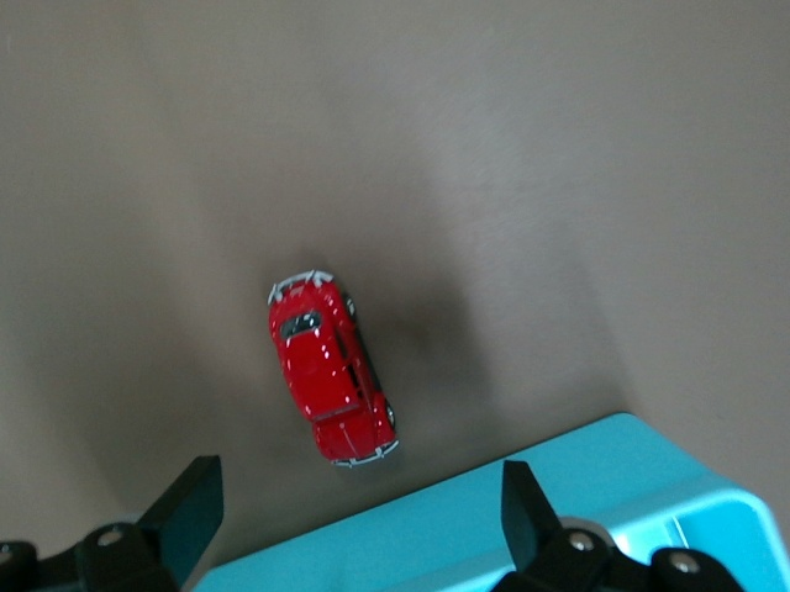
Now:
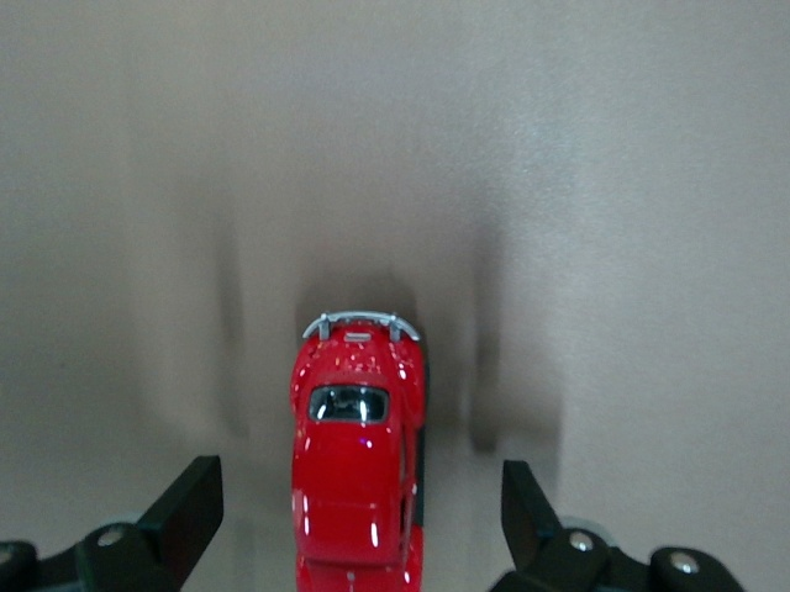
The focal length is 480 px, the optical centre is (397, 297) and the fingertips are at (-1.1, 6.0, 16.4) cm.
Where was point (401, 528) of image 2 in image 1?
[355, 384]
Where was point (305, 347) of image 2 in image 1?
[271, 308]
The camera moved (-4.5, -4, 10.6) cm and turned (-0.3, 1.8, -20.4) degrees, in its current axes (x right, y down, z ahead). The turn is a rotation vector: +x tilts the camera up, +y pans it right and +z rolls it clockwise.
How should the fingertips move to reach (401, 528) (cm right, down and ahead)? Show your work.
Match in image 1: (355, 384)
Lens distortion: small
Without the rotation = (355, 384) rotated by (0.3, -1.8, 20.4) degrees = (313, 359)
Parallax in y = 359 − 528 = -169 px
Pixels from centre = 359 − 297 = 62 px
Depth = (focal length × move down − pixels from centre × move ahead) ÷ parallax = (480 × (-4) − 62 × 10.6) ÷ (-169) = (-1920 − 657.2) ÷ (-169) = -2577.2 ÷ (-169) = 15.2 cm
Right of the camera = (x − centre x) × depth ÷ focal length = (401 − 397) × 15.2 ÷ 480 = 0.1 cm
Down from the camera = (y − centre y) × depth ÷ focal length = (528 − 297) × 15.2 ÷ 480 = 7.3 cm
From the fingertips = (right, down, depth) − fingertips = (0.1, 7.3, 15.2) − (-1.1, 6.0, 16.4) = (1.2, 1.3, -1.2) cm
Between the fingers? maybe
